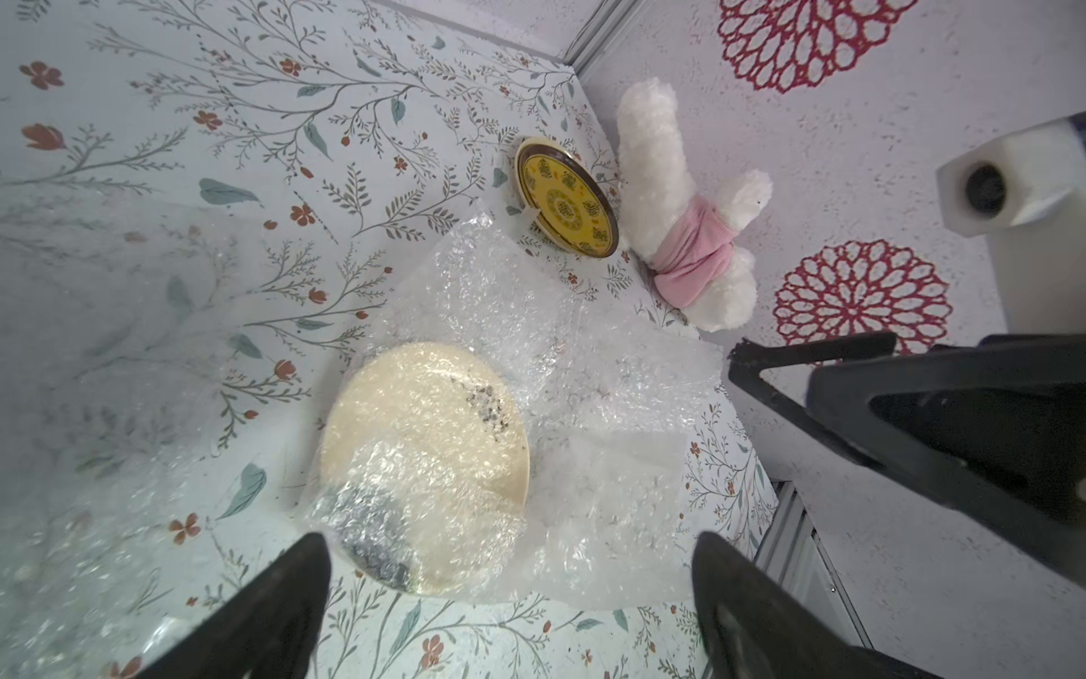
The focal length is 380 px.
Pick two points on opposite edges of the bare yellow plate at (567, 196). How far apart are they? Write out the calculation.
Actual span ~ 15.4 cm
Opposite edges: (521, 144), (606, 257)
Span in the image = sqrt((606 - 521)**2 + (257 - 144)**2) = 141 px
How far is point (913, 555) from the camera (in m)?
0.511
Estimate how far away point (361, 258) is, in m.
0.289
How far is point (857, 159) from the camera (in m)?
0.461
